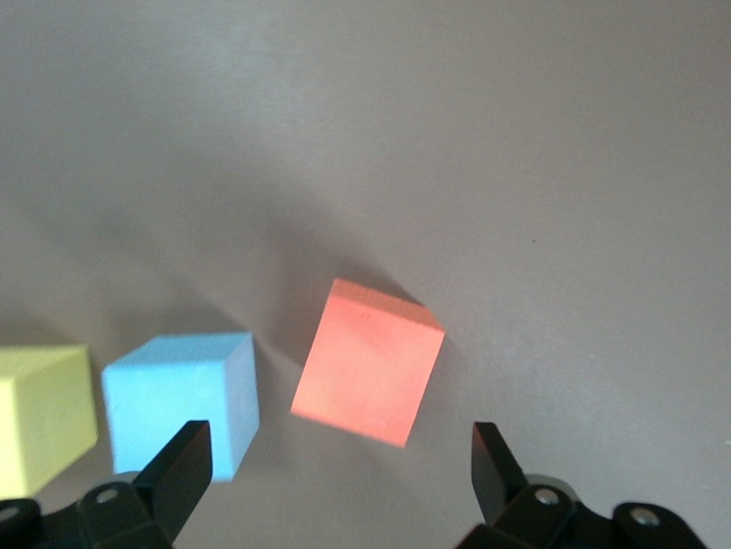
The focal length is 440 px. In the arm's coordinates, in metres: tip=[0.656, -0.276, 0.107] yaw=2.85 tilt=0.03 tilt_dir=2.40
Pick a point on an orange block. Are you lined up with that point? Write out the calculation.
Orange block: at (368, 361)
Spot straight below the gripper: (345, 395)
Gap right in the image ≈ 0.012 m
Gap up in the image ≈ 0.016 m
Image right, in the arm's axes = (cos(yaw), sin(yaw)) = (cos(2.85), sin(2.85)) = (-0.958, 0.287)
Image up, in the arm's axes = (-sin(yaw), cos(yaw)) = (-0.287, -0.958)
Move = gap right × image right + gap up × image up = 0.012 × (-0.958, 0.287) + 0.016 × (-0.287, -0.958) = (-0.016, -0.012) m
New position = tip + move = (0.656, -0.276) + (-0.016, -0.012) = (0.640, -0.288) m
Distance to move = √((-0.016)² + (-0.012)²) = 0.02000 m
Lined up (within 0.02 m)? 0.02000 ≥ 0.02, so no
